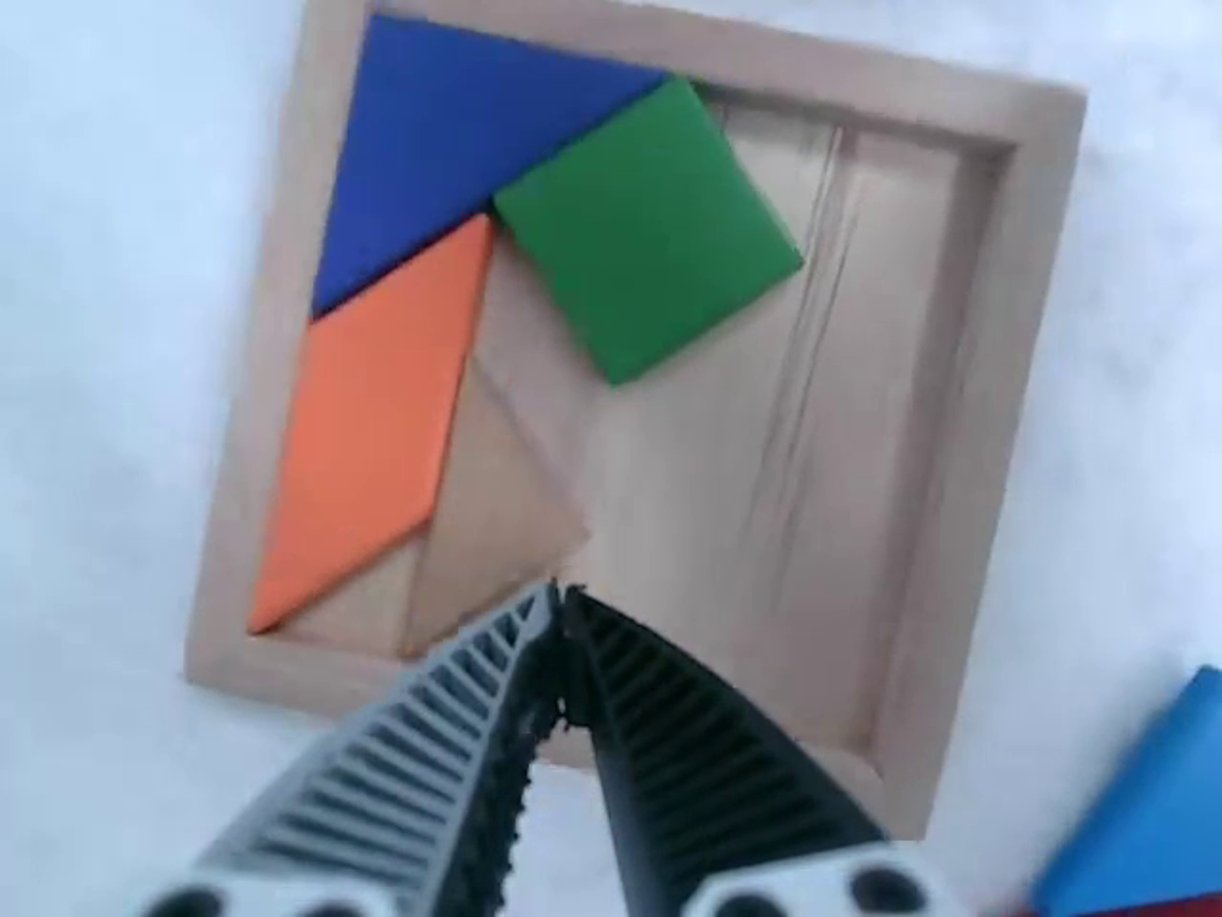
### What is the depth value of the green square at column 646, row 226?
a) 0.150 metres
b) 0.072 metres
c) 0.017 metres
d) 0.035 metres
a

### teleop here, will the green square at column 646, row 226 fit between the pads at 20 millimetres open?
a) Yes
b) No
b

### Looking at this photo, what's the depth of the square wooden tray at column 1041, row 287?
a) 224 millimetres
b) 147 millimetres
b

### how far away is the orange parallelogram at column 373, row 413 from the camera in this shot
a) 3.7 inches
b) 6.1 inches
b

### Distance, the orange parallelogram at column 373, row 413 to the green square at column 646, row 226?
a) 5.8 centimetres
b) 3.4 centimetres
a

